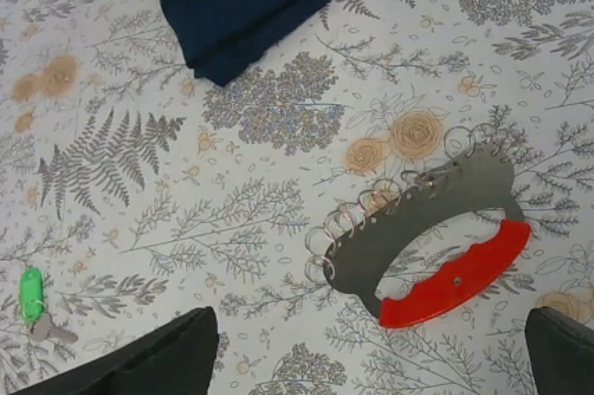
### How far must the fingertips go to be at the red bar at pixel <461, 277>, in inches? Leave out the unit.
8.6

